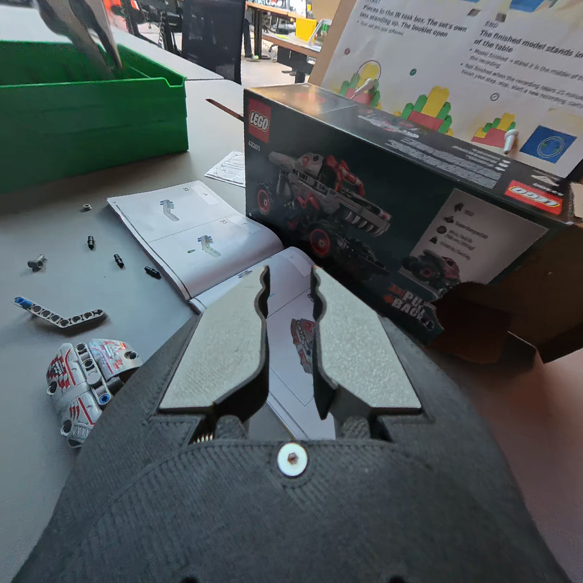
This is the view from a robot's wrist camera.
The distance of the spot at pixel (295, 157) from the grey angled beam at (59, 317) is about 241 mm.
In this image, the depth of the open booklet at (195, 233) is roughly 287 mm.
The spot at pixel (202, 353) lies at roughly 79 mm from the camera.
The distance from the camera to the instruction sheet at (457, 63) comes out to 247 mm.
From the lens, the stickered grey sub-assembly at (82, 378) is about 169 mm away.
